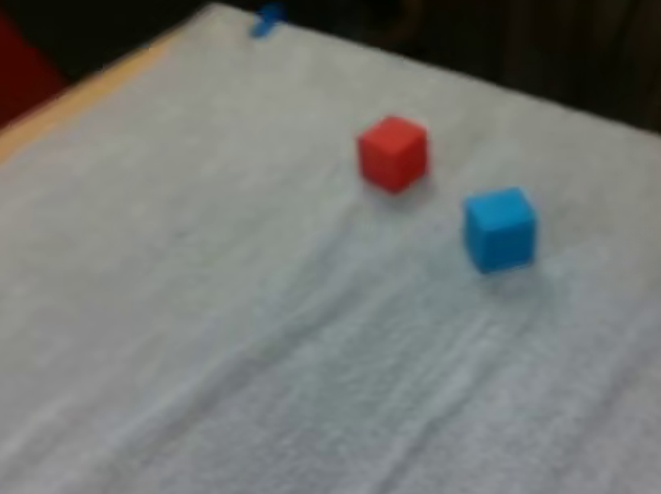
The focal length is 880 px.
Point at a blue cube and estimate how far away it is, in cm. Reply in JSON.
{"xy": [499, 215], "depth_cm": 57.4}
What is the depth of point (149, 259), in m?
0.604
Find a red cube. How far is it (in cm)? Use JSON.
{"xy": [392, 146], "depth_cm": 63.0}
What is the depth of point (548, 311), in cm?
55.8
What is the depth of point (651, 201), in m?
0.629
